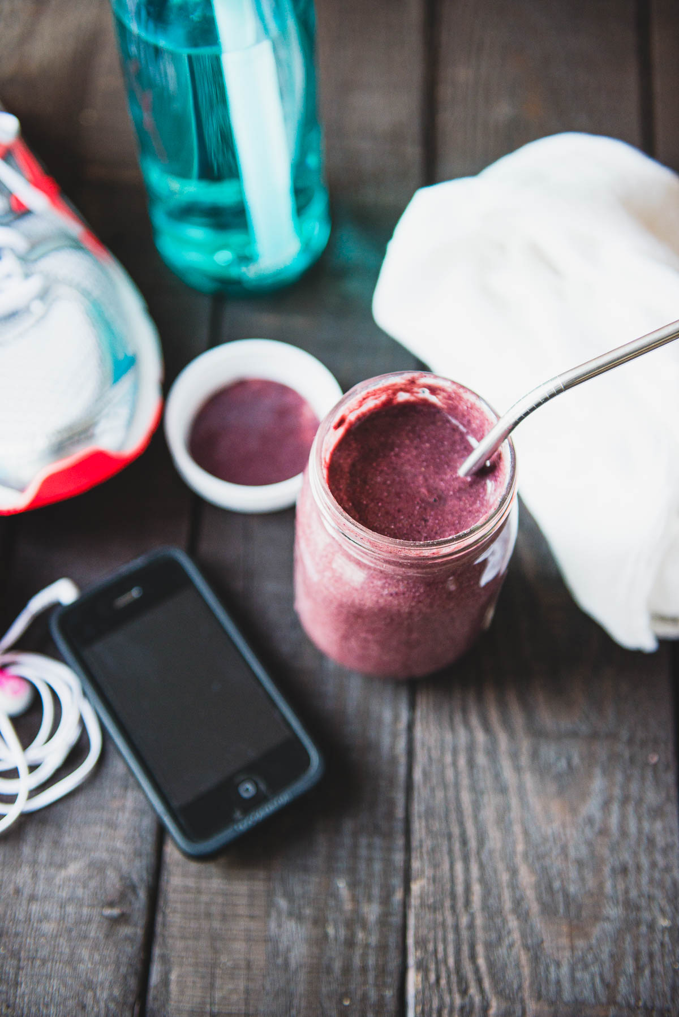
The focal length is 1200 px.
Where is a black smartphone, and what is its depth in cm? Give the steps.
Pixel: (185, 701)
Endpoints: (109, 578), (258, 820)
Apparent span = √((258 − 109)² + (820 − 578)²) = 284 px
True span ≈ 10.7 cm
Depth = focal length × true span / apparent span = 1200 × 10.7 / 284 = 45.2 cm
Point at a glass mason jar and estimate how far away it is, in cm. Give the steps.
Pixel: (392, 573)
Endpoints: (374, 378), (407, 677)
Apparent span = √((407 − 374)² + (677 − 378)²) = 301 px
True span ≈ 10.0 cm
Depth = focal length × true span / apparent span = 1200 × 10.0 / 301 = 39.9 cm
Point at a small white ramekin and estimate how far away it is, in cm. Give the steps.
Pixel: (222, 375)
Endpoints: (197, 493), (281, 343)
Apparent span = √((281 − 197)² + (493 − 343)²) = 172 px
True span ≈ 6.9 cm
Depth = focal length × true span / apparent span = 1200 × 6.9 / 172 = 48.1 cm
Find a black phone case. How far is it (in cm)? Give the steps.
Pixel: (129, 749)
Endpoints: (111, 574), (254, 825)
Apparent span = √((254 − 111)² + (825 − 574)²) = 289 px
True span ≈ 10.7 cm
Depth = focal length × true span / apparent span = 1200 × 10.7 / 289 = 44.4 cm
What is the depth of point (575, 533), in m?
0.46
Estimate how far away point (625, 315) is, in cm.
43.5
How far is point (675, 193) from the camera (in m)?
0.47
